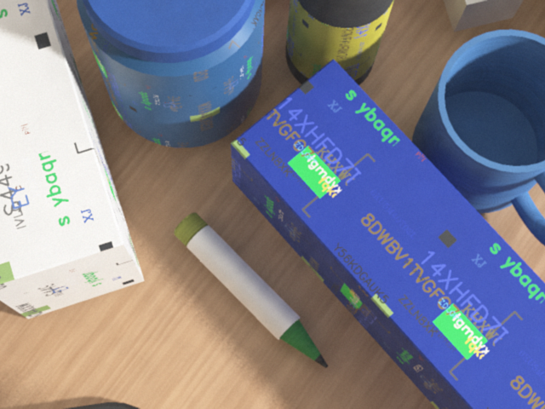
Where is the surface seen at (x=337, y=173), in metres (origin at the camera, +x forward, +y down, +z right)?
(0.475, -0.014, 0.030)

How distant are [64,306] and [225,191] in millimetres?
101

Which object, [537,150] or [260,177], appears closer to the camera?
[260,177]

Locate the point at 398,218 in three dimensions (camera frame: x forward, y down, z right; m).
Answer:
(0.470, 0.006, 0.058)

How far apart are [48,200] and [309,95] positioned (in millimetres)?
130

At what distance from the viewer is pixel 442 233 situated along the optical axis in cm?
46.9

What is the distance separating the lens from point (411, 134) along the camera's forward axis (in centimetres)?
55.2

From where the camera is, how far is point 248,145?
0.48 meters

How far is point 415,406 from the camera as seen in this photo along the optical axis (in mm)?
517

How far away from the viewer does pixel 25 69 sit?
1.500ft

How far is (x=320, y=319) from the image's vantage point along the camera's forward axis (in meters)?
0.53

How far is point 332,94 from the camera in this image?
48.4 centimetres

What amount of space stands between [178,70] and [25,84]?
0.232 ft

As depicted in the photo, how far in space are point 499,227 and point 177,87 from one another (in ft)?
0.64

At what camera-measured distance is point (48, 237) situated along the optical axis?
1.441 ft

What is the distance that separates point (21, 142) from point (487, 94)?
25.0 cm

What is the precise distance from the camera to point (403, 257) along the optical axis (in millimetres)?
466

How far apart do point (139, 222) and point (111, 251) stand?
0.300ft

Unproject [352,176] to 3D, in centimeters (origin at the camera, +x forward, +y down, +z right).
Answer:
(47.5, -1.3, 3.7)
